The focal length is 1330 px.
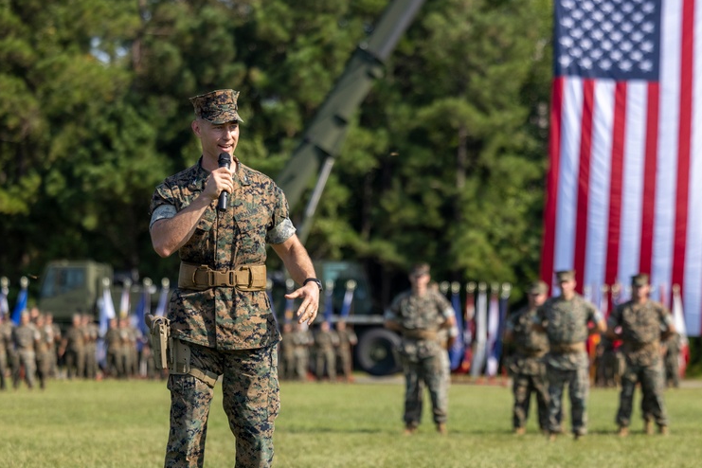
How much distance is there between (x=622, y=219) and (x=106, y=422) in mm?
13438

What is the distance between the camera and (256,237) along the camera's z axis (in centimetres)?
643

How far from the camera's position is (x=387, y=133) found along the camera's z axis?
1910 inches

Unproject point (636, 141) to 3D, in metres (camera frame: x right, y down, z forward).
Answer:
(5.98, -1.94, 27.76)

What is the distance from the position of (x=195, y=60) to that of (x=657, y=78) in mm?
25366

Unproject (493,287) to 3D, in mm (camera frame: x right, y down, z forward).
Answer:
(4328, 1630, 40387)

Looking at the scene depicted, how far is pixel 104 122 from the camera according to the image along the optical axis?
48373 mm

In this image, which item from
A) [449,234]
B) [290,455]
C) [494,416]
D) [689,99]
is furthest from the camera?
[449,234]

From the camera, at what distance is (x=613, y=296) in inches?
1281

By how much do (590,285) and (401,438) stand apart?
13.6 metres

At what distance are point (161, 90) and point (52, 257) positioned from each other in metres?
7.54

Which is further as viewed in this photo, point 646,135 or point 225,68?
point 225,68

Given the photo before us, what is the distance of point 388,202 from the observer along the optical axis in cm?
4714

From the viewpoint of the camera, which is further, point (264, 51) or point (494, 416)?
point (264, 51)

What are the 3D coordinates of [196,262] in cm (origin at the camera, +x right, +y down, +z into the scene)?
(-74, 14, 643)

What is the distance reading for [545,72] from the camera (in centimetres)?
5108

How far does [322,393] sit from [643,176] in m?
8.15

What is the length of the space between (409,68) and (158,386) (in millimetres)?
22502

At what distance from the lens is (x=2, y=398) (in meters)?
24.6

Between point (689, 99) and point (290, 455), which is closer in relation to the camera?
point (290, 455)

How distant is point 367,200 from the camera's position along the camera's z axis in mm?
49855

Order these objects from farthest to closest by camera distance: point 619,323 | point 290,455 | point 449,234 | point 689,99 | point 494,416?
1. point 449,234
2. point 689,99
3. point 494,416
4. point 619,323
5. point 290,455

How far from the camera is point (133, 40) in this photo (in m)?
53.4
